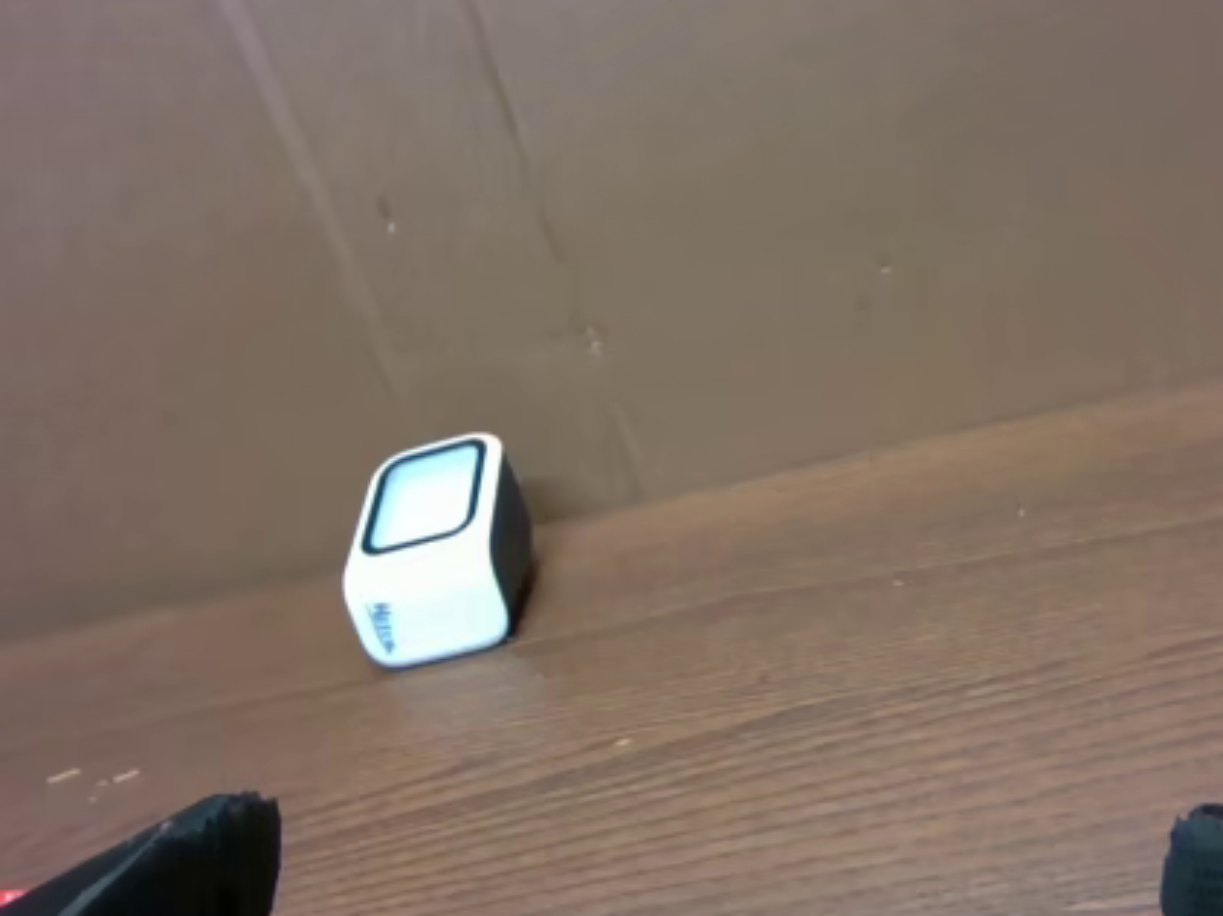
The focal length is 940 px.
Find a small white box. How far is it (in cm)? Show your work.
Position in the image: (436, 569)
Edge pixels: (347, 573), (530, 527)
Span in the image = √((530 − 347)² + (573 − 527)²) = 189 px
True span ≈ 11.1 cm
Depth = focal length × true span / span in the image = 940 × 11.1 / 189 = 55.2 cm
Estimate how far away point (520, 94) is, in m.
0.561
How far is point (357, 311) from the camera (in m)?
0.633
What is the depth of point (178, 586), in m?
0.754
